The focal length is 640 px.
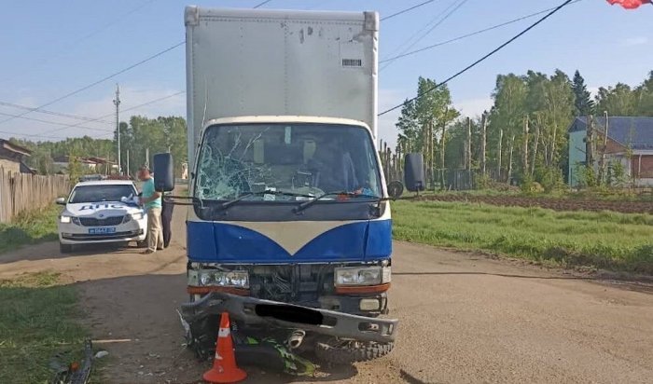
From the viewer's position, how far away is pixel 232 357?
527 centimetres

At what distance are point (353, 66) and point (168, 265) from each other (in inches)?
271

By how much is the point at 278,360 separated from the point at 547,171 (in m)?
38.0

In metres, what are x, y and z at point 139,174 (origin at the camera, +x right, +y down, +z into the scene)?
(-4.09, -0.38, 13.95)

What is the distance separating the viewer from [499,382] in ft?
18.0

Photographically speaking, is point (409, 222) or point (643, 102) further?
point (643, 102)

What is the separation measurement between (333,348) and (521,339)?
2.39 m

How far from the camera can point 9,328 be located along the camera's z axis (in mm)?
7359

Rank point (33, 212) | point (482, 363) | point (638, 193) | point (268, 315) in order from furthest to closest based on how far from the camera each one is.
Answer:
point (638, 193), point (33, 212), point (482, 363), point (268, 315)

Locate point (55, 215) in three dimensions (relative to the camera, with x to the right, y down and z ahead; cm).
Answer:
(-1080, 95, 2538)

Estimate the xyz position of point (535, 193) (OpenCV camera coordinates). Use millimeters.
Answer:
(12411, 83, 37750)

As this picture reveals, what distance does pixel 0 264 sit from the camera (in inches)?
504

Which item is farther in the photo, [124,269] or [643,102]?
[643,102]

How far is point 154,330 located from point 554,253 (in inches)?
357

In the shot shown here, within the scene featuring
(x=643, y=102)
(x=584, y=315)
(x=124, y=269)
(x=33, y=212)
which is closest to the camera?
(x=584, y=315)

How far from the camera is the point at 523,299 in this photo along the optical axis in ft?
29.8

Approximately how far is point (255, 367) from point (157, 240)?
876cm

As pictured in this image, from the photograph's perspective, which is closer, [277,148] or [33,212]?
[277,148]

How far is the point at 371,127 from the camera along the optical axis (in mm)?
6895

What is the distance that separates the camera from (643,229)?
16.1 metres

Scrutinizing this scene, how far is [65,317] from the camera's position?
799 cm

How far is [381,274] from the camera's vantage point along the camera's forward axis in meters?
5.52

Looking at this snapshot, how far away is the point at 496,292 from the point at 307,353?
4.63 m
